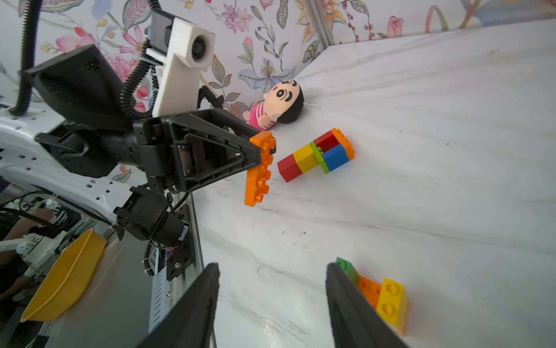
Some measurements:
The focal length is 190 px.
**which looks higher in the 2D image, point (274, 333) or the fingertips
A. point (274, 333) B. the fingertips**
B. the fingertips

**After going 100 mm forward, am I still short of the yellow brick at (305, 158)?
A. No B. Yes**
B. Yes

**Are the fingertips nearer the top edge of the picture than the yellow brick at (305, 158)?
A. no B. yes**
A. no

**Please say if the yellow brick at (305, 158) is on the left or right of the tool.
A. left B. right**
B. right

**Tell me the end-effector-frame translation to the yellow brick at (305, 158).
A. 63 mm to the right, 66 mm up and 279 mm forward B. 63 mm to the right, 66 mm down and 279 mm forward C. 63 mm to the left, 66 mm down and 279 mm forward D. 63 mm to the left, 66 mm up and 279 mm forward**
B. 63 mm to the right, 66 mm down and 279 mm forward

